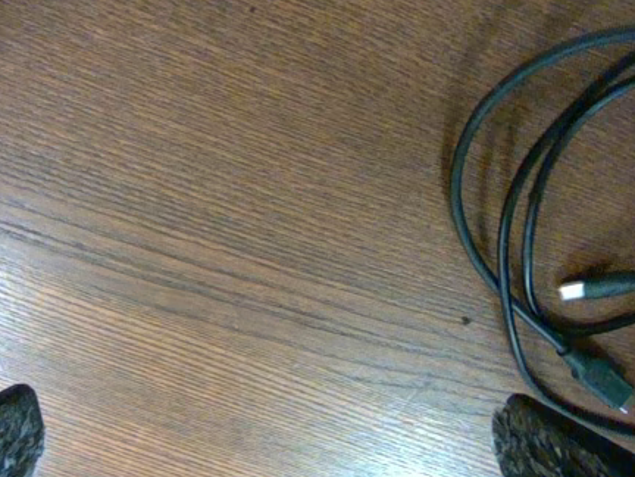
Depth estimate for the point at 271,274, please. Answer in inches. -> around 7 in
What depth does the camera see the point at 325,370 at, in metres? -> around 0.19 m
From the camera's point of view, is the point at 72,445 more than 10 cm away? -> yes
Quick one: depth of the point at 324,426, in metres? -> around 0.19 m
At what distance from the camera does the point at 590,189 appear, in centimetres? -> around 18 cm
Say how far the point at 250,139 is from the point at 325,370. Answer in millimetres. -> around 93 mm
